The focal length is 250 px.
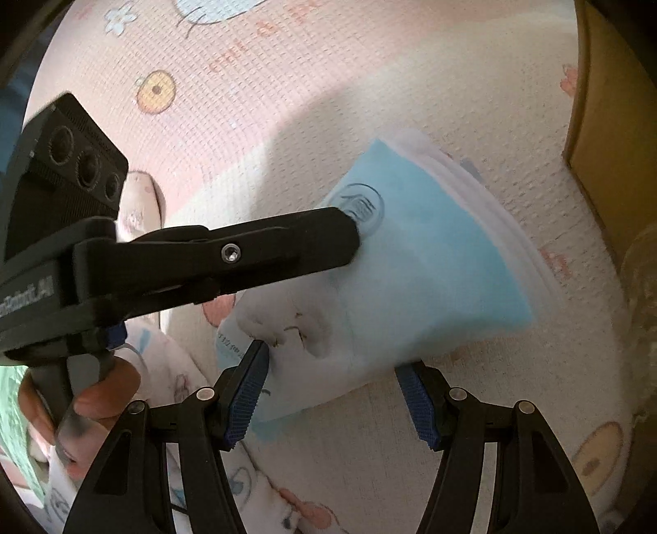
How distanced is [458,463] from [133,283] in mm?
99

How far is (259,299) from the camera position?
0.114 meters

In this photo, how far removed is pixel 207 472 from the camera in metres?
0.043

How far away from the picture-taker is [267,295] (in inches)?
4.43

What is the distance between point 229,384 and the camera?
84 mm

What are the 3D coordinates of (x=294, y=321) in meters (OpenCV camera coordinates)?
(-0.015, 0.021, 0.113)

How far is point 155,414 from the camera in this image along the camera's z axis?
0.064 meters

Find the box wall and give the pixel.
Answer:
[591, 123]

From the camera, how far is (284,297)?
0.365 ft

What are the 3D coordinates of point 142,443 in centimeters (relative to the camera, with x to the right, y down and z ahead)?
(-5.4, 5.0, 4.6)

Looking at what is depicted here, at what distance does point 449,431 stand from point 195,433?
0.245ft

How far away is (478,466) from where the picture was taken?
41 mm

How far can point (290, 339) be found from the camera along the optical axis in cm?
11.5
